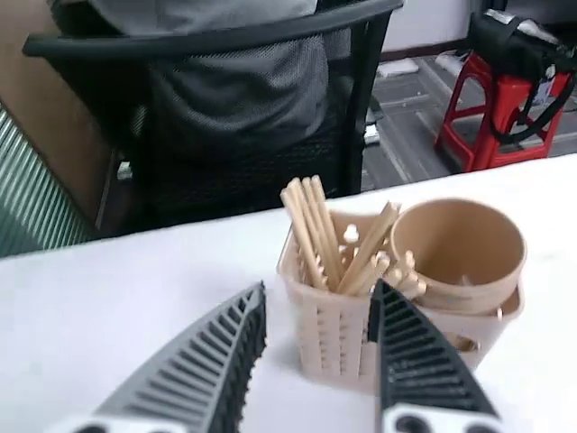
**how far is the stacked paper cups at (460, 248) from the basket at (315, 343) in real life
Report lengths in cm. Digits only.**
12.3

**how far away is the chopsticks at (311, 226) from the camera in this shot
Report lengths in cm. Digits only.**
29.4

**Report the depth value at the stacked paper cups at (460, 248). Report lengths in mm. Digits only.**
285

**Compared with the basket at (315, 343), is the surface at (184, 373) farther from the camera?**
No.

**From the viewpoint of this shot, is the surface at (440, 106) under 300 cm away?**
Yes.

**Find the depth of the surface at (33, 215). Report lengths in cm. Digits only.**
98.3

